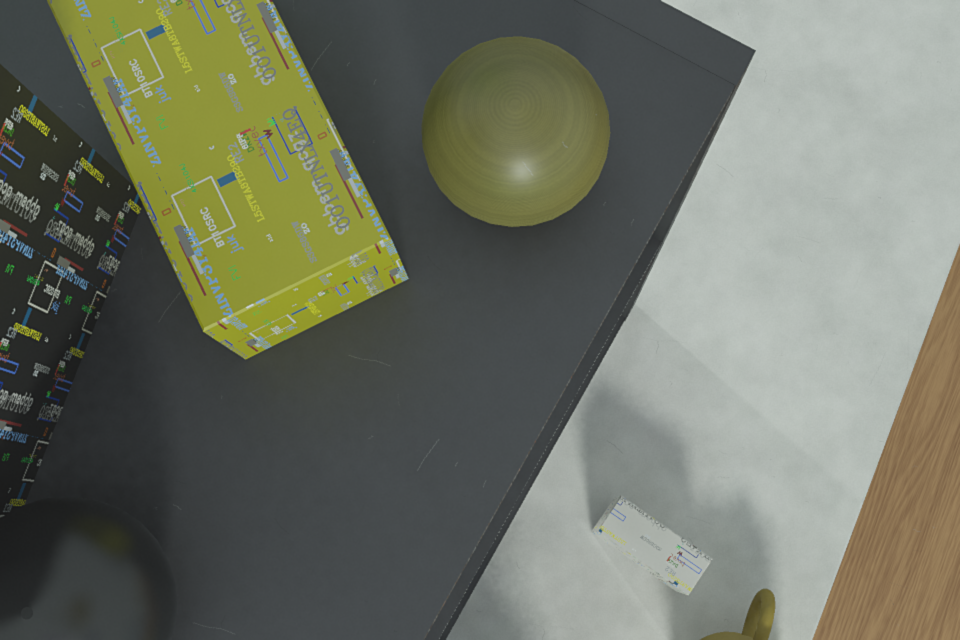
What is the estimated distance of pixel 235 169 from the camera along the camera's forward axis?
46.6 cm

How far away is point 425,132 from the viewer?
0.495 metres

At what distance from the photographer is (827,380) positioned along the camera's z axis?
3.637ft

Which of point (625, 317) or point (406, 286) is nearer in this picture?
point (406, 286)

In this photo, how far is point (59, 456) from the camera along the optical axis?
0.526 m

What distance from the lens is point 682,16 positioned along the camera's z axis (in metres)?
0.544

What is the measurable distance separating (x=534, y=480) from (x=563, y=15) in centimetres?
59.1

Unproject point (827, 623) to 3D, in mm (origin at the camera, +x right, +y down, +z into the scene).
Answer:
(467, 408, 1931)

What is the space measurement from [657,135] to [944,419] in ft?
5.094

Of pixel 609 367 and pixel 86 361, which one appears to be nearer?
pixel 86 361

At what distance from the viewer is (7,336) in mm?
456

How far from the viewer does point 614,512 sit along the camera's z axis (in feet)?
3.326

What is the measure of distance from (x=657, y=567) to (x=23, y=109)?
68.8cm

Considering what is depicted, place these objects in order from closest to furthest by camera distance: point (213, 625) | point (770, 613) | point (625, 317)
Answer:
point (213, 625) < point (770, 613) < point (625, 317)

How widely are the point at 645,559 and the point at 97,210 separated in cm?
60.5

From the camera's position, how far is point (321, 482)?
522 mm

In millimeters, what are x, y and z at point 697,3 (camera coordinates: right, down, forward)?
(175, -255, 1158)

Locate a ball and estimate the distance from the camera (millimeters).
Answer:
(515, 131), 473 millimeters
